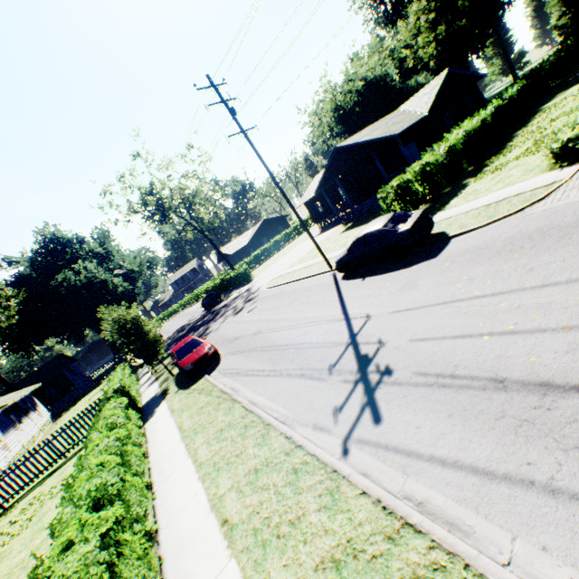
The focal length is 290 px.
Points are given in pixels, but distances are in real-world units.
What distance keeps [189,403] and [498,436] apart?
10.7 m

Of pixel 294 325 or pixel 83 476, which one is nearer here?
pixel 83 476

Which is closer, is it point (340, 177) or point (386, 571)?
point (386, 571)

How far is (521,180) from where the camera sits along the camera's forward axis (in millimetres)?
11406

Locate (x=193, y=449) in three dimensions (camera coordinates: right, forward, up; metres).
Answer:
(-2.77, 8.32, -4.59)

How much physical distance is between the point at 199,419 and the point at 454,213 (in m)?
13.0

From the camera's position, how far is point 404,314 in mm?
7957

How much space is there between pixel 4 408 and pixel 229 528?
34.6 m

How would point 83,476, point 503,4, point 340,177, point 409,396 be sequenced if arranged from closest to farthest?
point 409,396 → point 83,476 → point 340,177 → point 503,4

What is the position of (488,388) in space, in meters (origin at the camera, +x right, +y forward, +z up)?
(3.14, 4.55, -1.56)

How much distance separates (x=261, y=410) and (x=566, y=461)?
6.25 metres

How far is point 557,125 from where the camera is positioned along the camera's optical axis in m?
10.9

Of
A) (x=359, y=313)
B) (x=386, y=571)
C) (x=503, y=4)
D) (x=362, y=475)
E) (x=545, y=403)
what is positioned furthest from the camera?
(x=503, y=4)

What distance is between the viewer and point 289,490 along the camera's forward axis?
5.01 meters

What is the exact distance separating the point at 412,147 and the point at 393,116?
426 cm

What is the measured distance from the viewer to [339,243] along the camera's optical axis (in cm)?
2314

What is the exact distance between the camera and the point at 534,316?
17.2 feet

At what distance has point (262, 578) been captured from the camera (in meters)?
4.00

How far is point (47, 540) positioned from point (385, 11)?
56.4 m

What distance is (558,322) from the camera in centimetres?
482

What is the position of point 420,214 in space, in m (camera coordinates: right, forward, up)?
(5.08, 11.25, 2.90)

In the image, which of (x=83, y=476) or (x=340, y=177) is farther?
(x=340, y=177)

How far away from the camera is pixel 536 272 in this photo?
6184mm
